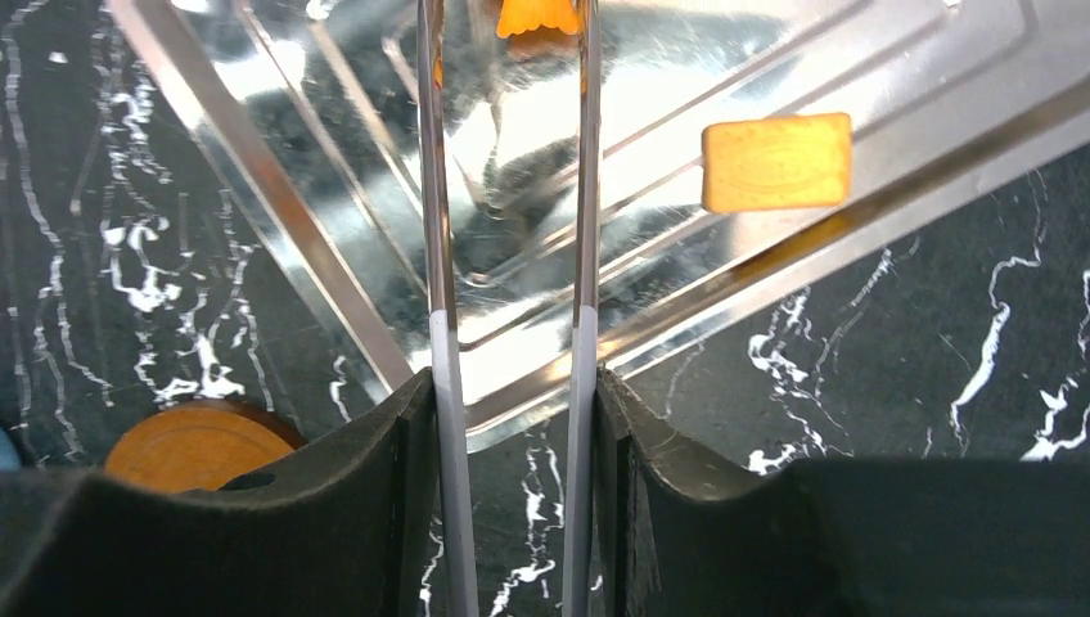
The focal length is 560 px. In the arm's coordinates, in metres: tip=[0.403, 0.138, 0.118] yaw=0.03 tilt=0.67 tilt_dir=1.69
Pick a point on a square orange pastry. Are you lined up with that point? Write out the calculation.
Square orange pastry: at (778, 160)
Spot straight below the gripper: (541, 307)
Offset right in the image: about 0.094 m
Offset up in the image: about 0.061 m
Image right, in the arm's axes = (cos(yaw), sin(yaw)) = (cos(0.03), sin(0.03)) = (1.000, 0.030)
Image up, in the arm's axes = (-sin(yaw), cos(yaw)) = (-0.030, 1.000)
Move = offset right * image right + offset up * image up = 0.094 * (1.000, 0.030) + 0.061 * (-0.030, 1.000) = (0.092, 0.064) m
Target = tip + move = (0.403, 0.138) + (0.092, 0.064) = (0.495, 0.202) m
Distance to move = sqrt(0.092^2 + 0.064^2) = 0.112 m
Lined up (within 0.02 m)? 0.112 >= 0.02, so no
